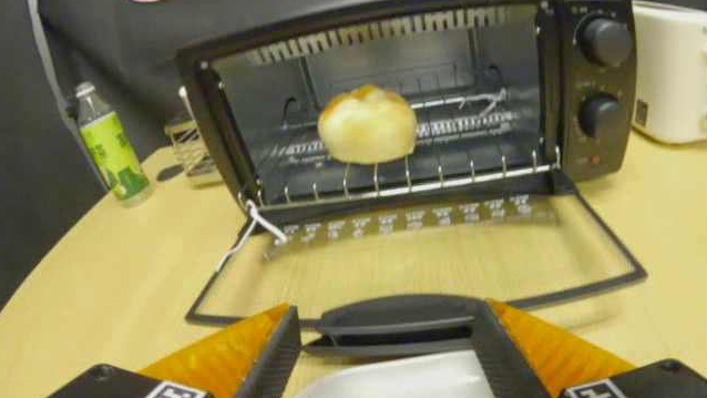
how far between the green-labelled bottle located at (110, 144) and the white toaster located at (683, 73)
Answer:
66.6 centimetres.
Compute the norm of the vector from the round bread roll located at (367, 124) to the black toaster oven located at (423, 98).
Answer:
21.1 centimetres.
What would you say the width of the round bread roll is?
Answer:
6.9 centimetres.
